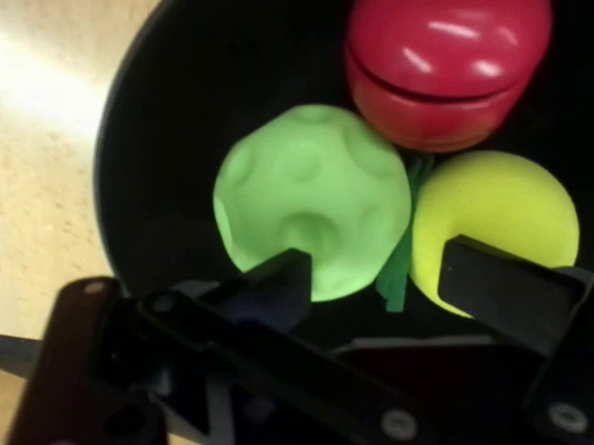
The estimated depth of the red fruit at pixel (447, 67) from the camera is 4.6 inches.
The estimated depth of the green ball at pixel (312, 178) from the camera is 5.6 inches.
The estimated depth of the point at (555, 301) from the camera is 4.5 inches.
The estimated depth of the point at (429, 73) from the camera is 4.7 inches.
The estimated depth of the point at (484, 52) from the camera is 4.5 inches.
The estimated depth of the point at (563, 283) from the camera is 4.5 inches.
